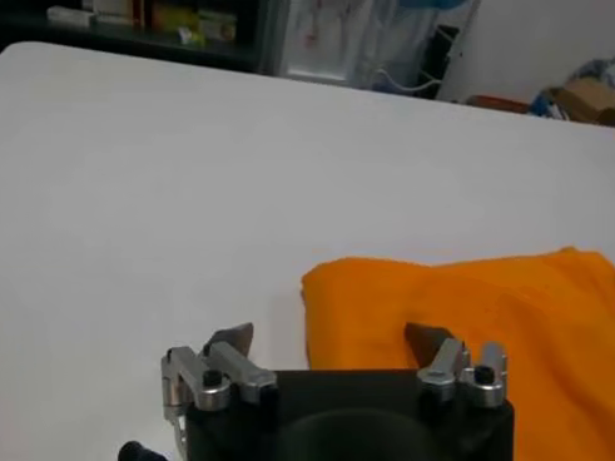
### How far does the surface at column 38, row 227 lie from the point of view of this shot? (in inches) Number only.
11.2

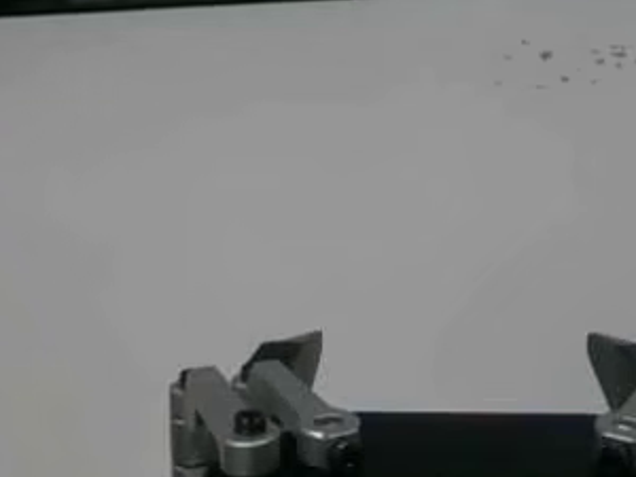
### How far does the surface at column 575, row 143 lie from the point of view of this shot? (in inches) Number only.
15.8

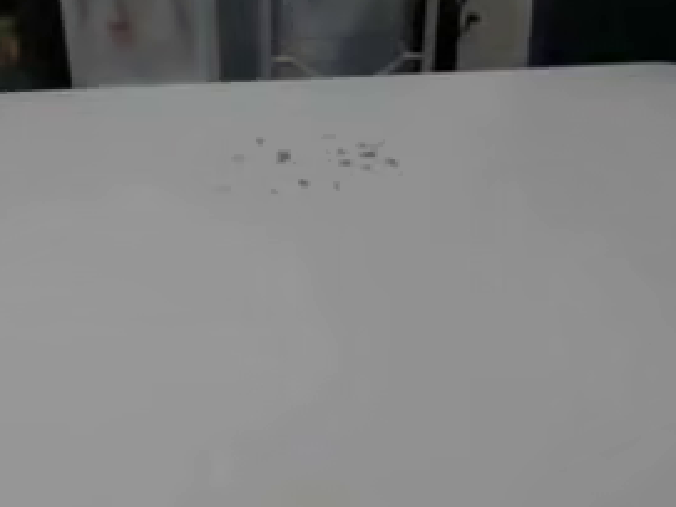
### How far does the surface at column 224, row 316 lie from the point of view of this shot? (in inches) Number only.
14.9

